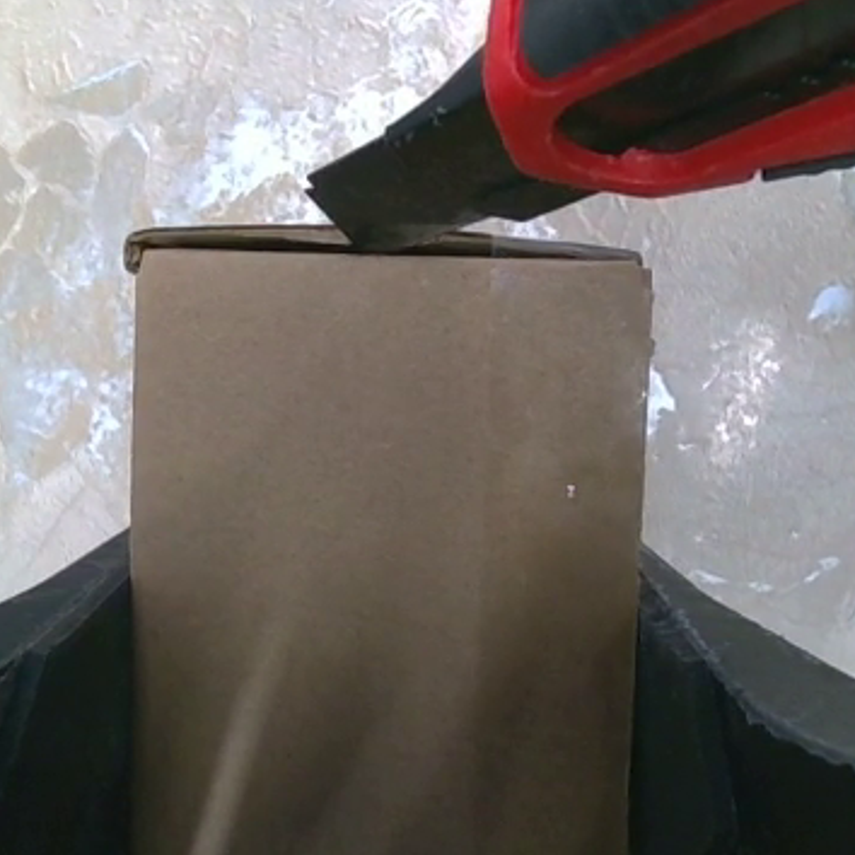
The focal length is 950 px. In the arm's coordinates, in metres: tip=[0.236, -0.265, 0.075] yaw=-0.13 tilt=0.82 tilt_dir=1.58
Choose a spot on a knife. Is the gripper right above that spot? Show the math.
Knife: pixel (810, 18)
Spot straight below the gripper: (386, 539)
Offset right in the image ≈ 0.043 m
Offset up in the image ≈ 0.052 m
Image right, in the arm's axes = (cos(yaw), sin(yaw)) = (cos(-0.13), sin(-0.13)) = (0.992, -0.130)
Image up, in the arm's axes = (-sin(yaw), cos(yaw)) = (0.130, 0.992)
Move = offset right × image right + offset up × image up = 0.043 × (0.992, -0.130) + 0.052 × (0.130, 0.992) = (0.049, 0.046) m
New position = tip + move = (0.236, -0.265) + (0.049, 0.046) = (0.285, -0.219) m
Length of the move = √(0.049² + 0.046²) = 0.067 m
Lined up (within 0.02 m)? 0.067 ≥ 0.02, so no
